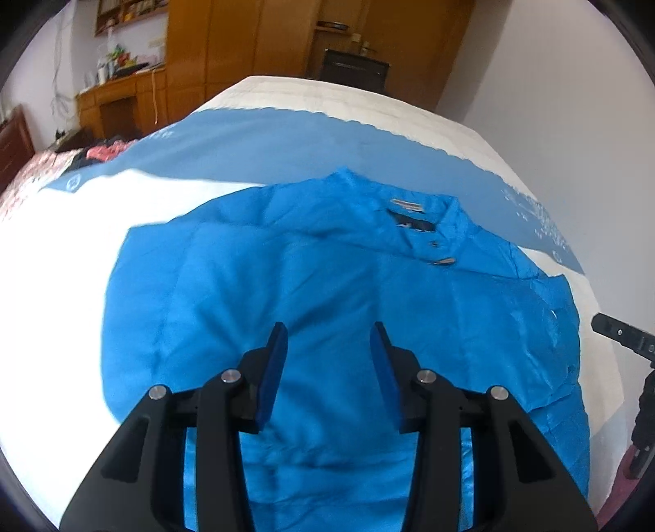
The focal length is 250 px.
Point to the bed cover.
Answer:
(61, 266)

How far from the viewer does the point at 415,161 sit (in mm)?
418

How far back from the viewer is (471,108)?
148.2cm

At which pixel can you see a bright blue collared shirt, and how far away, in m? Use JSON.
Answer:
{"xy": [327, 266], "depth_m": 0.194}

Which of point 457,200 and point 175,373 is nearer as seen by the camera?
point 175,373

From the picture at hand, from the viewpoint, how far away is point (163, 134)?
1.060 feet

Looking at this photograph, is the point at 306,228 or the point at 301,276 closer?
the point at 301,276

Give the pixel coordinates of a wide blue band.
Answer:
(286, 147)

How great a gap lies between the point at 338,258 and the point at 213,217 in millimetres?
112

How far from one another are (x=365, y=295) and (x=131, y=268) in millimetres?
183

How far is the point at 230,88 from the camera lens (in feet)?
1.823

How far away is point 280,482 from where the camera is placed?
0.101m

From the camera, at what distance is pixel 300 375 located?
0.468 ft

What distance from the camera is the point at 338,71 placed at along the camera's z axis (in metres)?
1.248

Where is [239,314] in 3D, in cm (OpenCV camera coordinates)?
(-5.8, 2.9, 15.5)

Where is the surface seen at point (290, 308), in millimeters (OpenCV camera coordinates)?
(-25, 27, 166)

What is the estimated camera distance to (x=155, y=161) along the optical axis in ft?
0.882

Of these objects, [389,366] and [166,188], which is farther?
[166,188]

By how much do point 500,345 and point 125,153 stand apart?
0.549 meters

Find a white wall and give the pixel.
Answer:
[552, 102]

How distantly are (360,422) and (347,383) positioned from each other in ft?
0.086

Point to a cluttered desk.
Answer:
[119,98]
